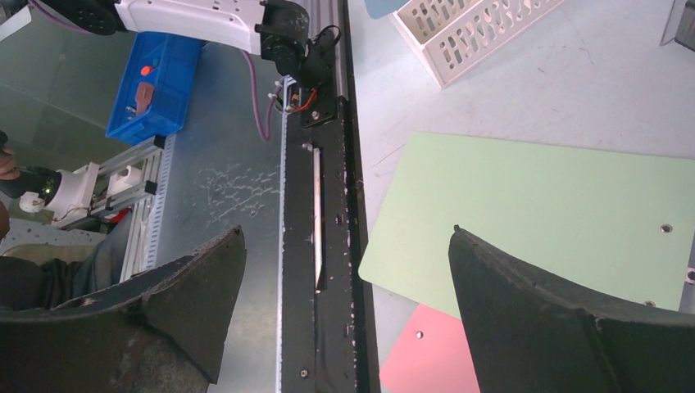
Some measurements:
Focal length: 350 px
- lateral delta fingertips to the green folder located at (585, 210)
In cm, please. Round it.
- 24 centimetres right.
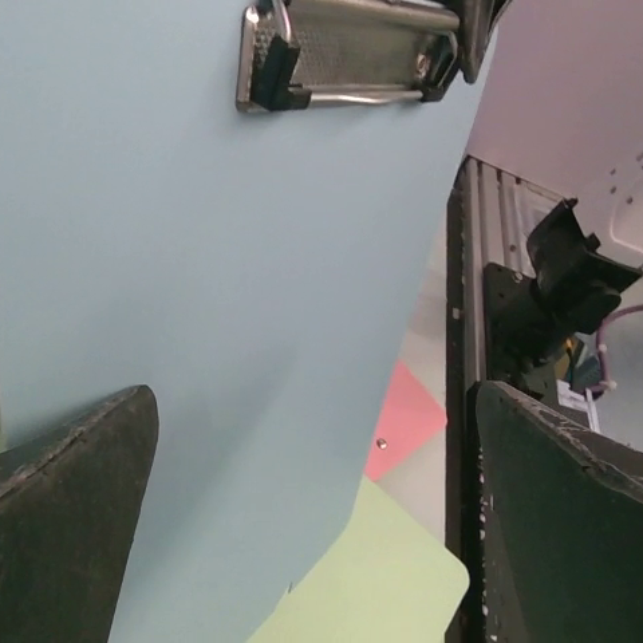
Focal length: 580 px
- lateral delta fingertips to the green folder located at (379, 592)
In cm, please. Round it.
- 4 centimetres right.
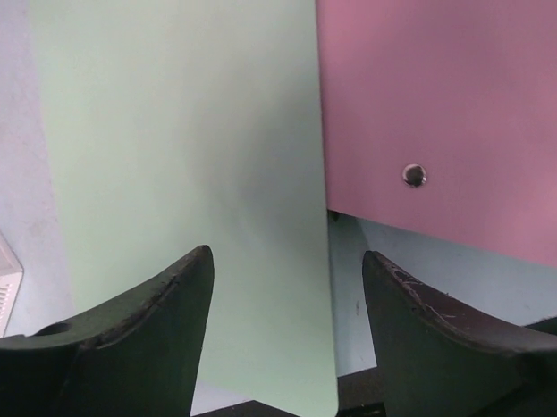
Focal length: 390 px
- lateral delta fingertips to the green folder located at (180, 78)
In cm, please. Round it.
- 5 centimetres left.
